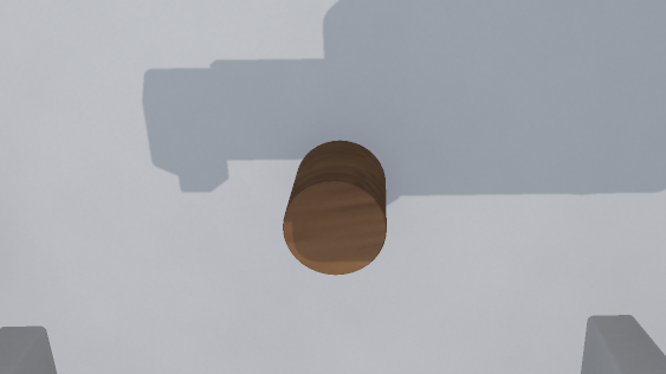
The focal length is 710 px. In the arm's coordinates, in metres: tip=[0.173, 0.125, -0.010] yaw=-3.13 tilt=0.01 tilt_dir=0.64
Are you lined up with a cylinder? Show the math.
Cylinder: at (337, 208)
Going straight down, the gripper lands at: (332, 250)
Offset right in the picture ≈ 0.001 m
Offset up in the picture ≈ 0.010 m
Picture right, in the arm's axes = (cos(yaw), sin(yaw)) = (cos(-3.13), sin(-3.13)) = (-1.000, -0.012)
Picture up, in the arm's axes = (-sin(yaw), cos(yaw)) = (0.012, -1.000)
Move = offset right * picture right + offset up * picture up = 0.001 * (-1.000, -0.012) + 0.010 * (0.012, -1.000) = (-0.001, -0.010) m
New position = tip + move = (0.173, 0.125) + (-0.001, -0.010) = (0.172, 0.115) m
Distance to move = sqrt((-0.001)^2 + (-0.010)^2) = 0.010 m
Lined up (within 0.02 m)? 0.010 < 0.02, so yes
